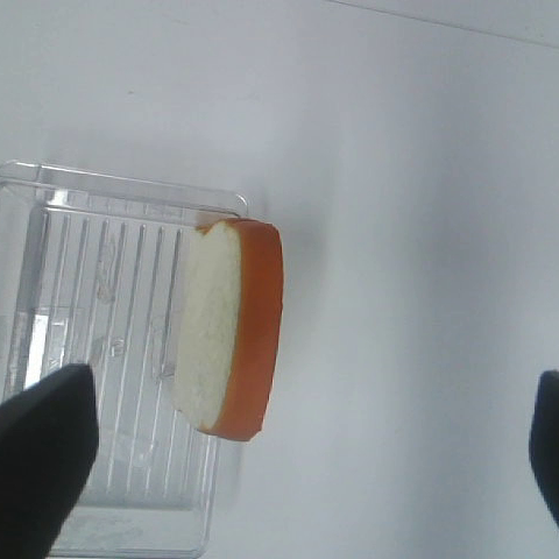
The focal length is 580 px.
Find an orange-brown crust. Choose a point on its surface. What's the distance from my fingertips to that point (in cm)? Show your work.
Where the fingertips would meet: at (321, 410), depth ≈ 12.0 cm
Orange-brown crust: at (262, 264), depth ≈ 24.2 cm
Forward = object depth − fingertip depth = 24.2 − 12.0 = 12.2 cm
Right of the fingertips ≈ -2.4 cm
Down from the fingertips ≈ -2.9 cm
Distance = √(forward² + right² + down²) = √(12.2² + (-2.4)² + (-2.9)²) = 12.8 cm
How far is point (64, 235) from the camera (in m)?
0.350
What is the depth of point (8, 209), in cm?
34.4
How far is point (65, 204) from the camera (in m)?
0.351
